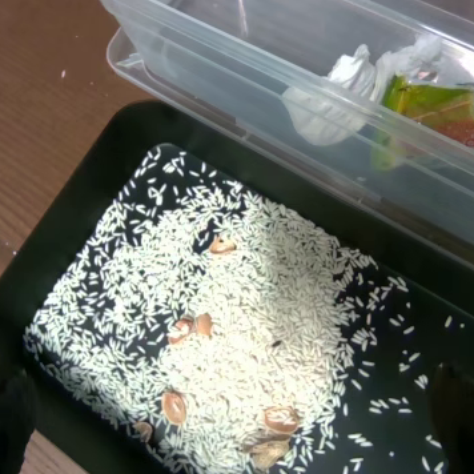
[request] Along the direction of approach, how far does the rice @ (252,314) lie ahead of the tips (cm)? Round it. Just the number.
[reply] 14
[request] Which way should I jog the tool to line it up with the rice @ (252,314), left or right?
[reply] right
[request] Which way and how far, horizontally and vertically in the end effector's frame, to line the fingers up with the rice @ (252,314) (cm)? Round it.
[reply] right by 1 / down by 8
